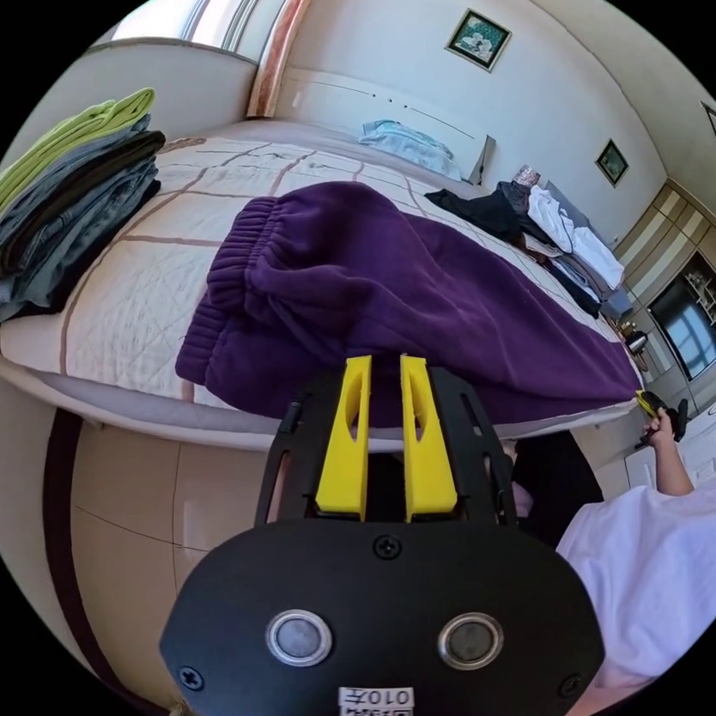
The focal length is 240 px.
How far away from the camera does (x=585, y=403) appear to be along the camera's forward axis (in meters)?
0.382

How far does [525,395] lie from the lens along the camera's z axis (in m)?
0.305

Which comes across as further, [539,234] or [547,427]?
[539,234]

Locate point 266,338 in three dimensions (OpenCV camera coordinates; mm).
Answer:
(-75, -16, 190)

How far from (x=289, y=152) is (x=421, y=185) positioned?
54.5cm

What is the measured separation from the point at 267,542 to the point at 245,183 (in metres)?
0.610

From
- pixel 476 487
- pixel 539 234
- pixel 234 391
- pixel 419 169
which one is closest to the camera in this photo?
pixel 476 487

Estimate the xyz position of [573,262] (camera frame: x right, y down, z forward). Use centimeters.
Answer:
(84.2, -38.7, 66.7)

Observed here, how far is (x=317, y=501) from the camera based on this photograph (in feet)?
0.206

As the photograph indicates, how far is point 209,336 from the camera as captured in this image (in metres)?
0.185

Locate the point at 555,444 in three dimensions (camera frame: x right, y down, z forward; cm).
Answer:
(49.3, 21.6, 45.4)

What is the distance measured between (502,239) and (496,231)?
0.045m

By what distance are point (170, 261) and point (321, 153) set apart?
88.3cm

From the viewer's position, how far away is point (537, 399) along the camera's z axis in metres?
0.315

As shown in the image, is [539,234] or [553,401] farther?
[539,234]

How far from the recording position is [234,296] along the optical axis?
18.3cm

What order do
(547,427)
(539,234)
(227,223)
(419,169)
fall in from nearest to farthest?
1. (227,223)
2. (547,427)
3. (539,234)
4. (419,169)

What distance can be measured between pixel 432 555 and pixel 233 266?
218mm

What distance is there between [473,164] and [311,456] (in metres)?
2.767

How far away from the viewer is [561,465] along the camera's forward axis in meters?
0.407

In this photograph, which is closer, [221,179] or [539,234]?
[221,179]

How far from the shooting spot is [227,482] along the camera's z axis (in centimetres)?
62.4

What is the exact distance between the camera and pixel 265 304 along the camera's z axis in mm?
187
